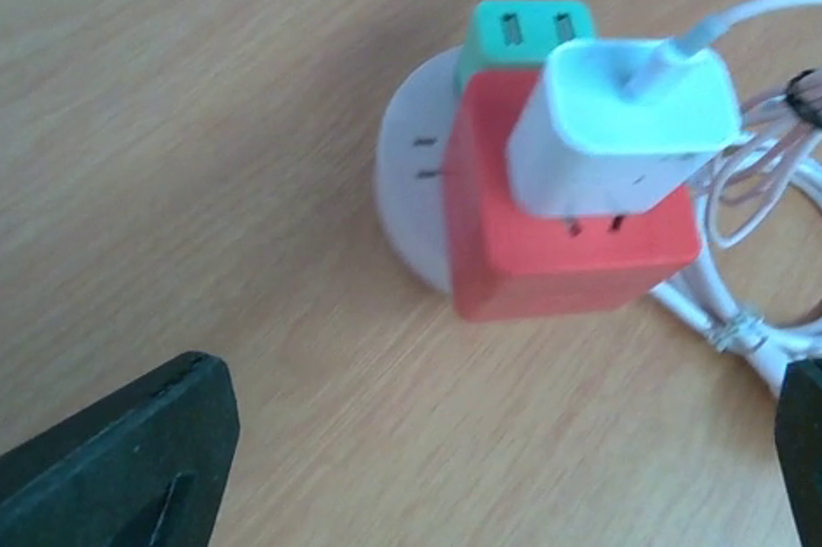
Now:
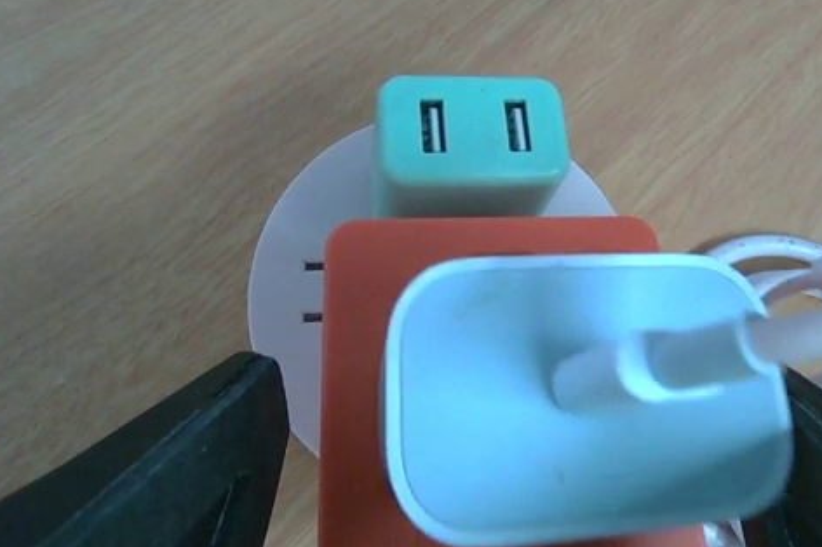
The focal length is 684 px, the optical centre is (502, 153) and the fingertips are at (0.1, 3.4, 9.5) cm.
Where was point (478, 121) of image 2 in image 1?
[540, 25]
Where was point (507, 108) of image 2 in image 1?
[557, 18]
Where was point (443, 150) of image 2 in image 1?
[520, 43]
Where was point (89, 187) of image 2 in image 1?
[240, 106]
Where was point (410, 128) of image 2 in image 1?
[497, 30]
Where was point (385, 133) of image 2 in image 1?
[481, 34]
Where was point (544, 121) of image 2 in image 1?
[582, 24]
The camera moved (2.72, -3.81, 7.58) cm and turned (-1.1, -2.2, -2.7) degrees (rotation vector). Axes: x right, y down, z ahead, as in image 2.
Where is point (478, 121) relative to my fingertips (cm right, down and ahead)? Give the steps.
In image 1: (540, 25)
Lens distortion: small
With the camera's turn undone = (540, 25) rotated by (1.1, 2.2, 2.7) degrees = (573, 14)
Shift in y = 14 − 121 = -107 px
Pixels from centre = 14 − 153 = -139 px
Depth = (focal length × move down − pixels from centre × move ahead) / shift = (684 × (-3.81) − (-139) × 7.58) / (-107) = (-2606.04 − (-1053.62)) / (-107) = -1552.42 / (-107) = 14.5 cm
Right of the camera = (x − centre x) × depth / focal length = (478 − 502) × 14.5 / 684 = -0.5 cm
Down from the camera = (y − centre y) × depth / focal length = (121 − 153) × 14.5 / 684 = -0.7 cm
From the fingertips = (right, down, depth) − fingertips = (-0.5, -0.7, 14.5) − (0.1, 3.4, 9.5) = (-0.6, -4.1, 5.0) cm
Between the fingers? no
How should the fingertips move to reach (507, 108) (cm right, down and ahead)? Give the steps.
In image 1: (557, 18)
Lens distortion: small
With the camera's turn undone = (557, 18) rotated by (1.1, 2.2, 2.7) degrees = (590, 7)
Shift in y = 7 − 108 = -101 px
Pixels from centre = 7 − 153 = -146 px
Depth = (focal length × move down − pixels from centre × move ahead) / shift = (684 × (-3.81) − (-146) × 7.58) / (-101) = (-2606.04 − (-1106.68)) / (-101) = -1499.36 / (-101) = 14.8 cm
Right of the camera = (x − centre x) × depth / focal length = (507 − 502) × 14.8 / 684 = 0.1 cm
Down from the camera = (y − centre y) × depth / focal length = (108 − 153) × 14.8 / 684 = -1.0 cm
From the fingertips = (right, down, depth) − fingertips = (0.1, -1.0, 14.8) − (0.1, 3.4, 9.5) = (0.0, -4.4, 5.3) cm
Between the fingers? no
